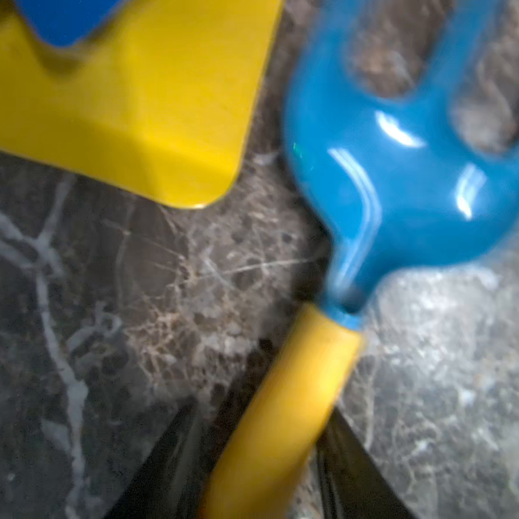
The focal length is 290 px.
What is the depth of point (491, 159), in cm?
8.0
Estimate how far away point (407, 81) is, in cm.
8.2
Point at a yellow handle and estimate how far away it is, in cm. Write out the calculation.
Position in the image: (261, 466)
Opposite edges: (247, 407), (317, 438)
Apparent span = √((317 − 247)² + (438 − 407)²) = 77 px
Physical span ≈ 2.0 cm
Distance = focal length × physical span / apparent span = 290 × 2.0 / 77 = 7.5 cm
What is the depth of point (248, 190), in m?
0.088
